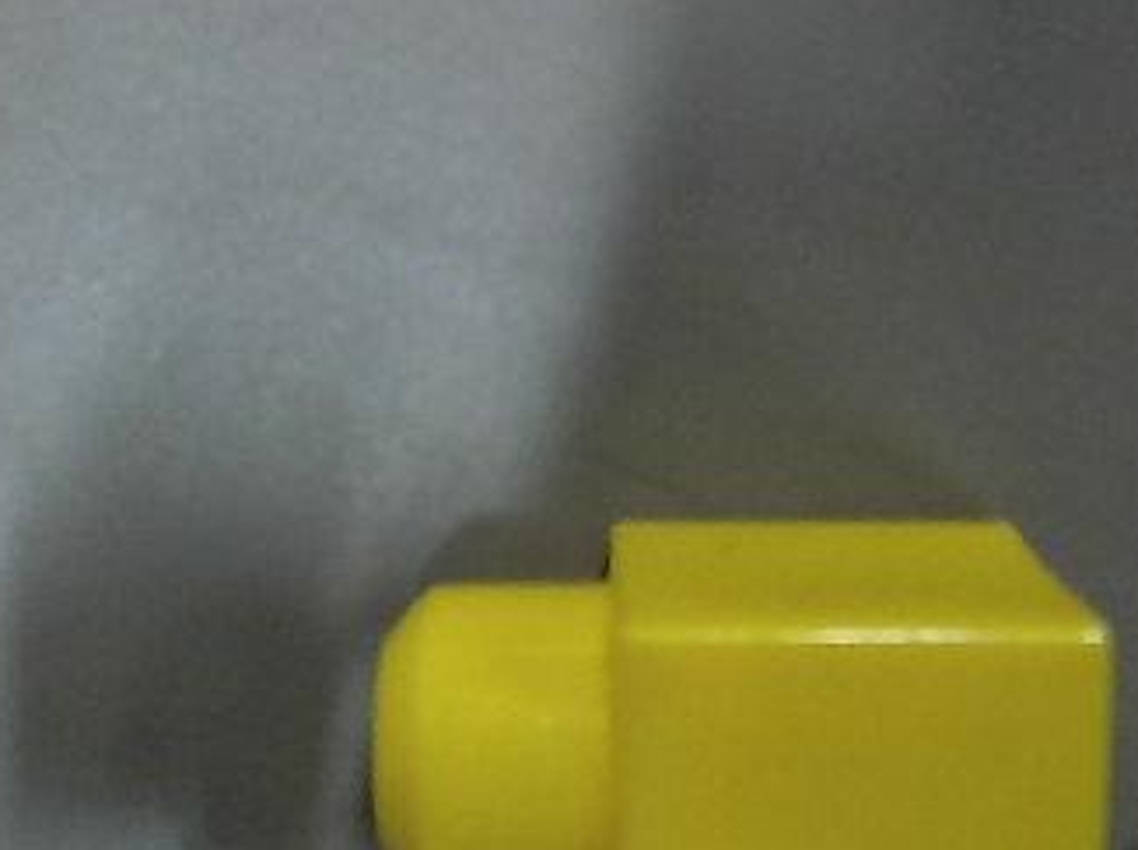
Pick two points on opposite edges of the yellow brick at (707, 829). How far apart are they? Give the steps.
Real size: about 5.8 cm
Endpoints: (376, 829), (1108, 829)
Size in the image = 1108 - 376 = 732 px
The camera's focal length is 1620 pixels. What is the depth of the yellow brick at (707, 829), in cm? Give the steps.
Depth = focal length * real size / size in the image = 1620 * 5.8 / 732 = 12.8 cm
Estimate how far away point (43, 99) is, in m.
0.149
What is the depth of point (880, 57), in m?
0.147
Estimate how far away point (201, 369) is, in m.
0.153
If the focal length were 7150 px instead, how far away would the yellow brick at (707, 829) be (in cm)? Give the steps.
Depth = focal length * real size / size in the image = 7150 * 5.8 / 732 = 56.7 cm
